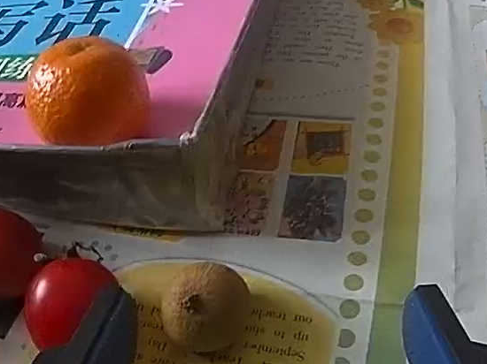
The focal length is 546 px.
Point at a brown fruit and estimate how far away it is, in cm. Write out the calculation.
Location: (204, 304)
Edge pixels: (160, 300), (245, 315)
Apparent span = √((245 − 160)² + (315 − 300)²) = 86 px
Real span ≈ 2.2 cm
Distance from the camera = focal length × real span / apparent span = 546 × 2.2 / 86 = 14.0 cm
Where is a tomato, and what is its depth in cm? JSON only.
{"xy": [67, 298], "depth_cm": 12.7}
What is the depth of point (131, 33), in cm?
23.0
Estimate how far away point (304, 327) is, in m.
0.145
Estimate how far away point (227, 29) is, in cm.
22.5
